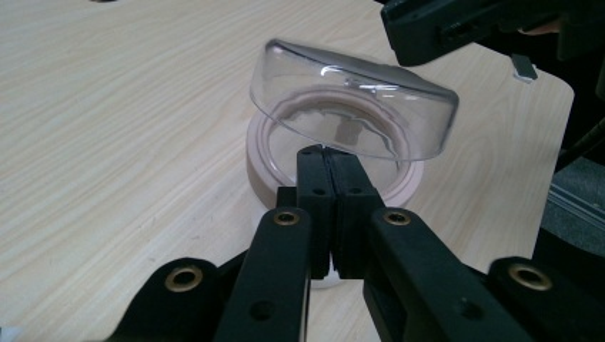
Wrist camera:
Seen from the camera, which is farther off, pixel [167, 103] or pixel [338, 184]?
pixel [167, 103]
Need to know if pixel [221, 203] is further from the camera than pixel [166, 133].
No
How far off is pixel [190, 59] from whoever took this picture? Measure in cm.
31.4
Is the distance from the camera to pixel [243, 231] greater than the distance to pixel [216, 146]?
No
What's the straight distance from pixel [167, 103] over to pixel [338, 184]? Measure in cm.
23.6
